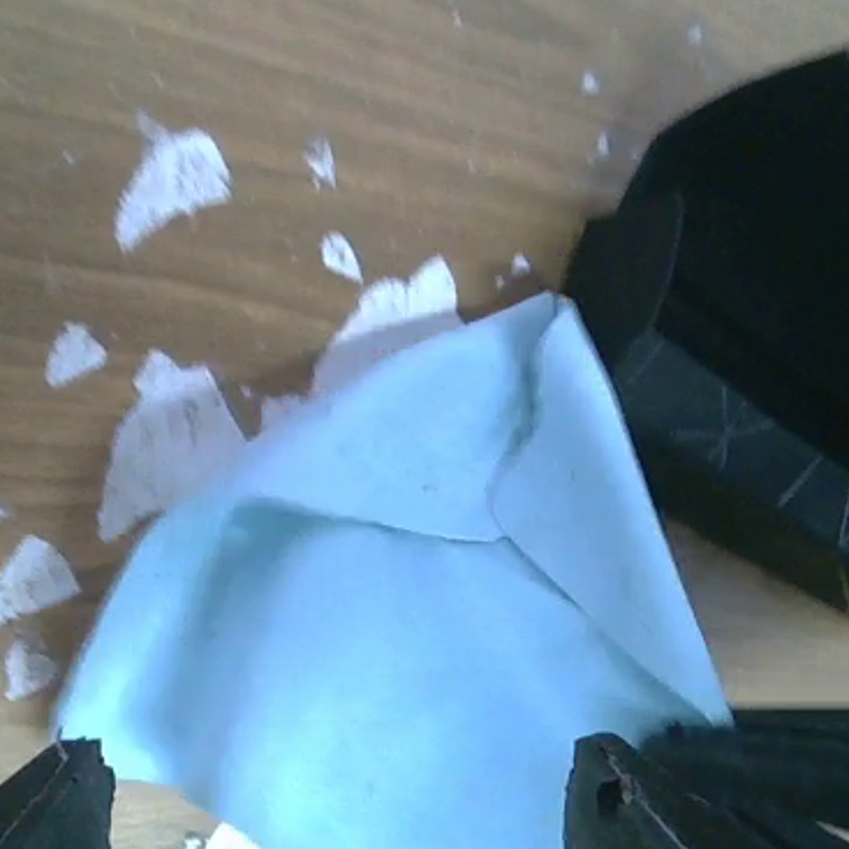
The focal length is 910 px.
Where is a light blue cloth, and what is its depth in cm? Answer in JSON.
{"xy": [364, 646], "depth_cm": 16.4}
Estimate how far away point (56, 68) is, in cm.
15.0
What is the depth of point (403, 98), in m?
0.187
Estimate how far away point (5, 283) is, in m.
0.146
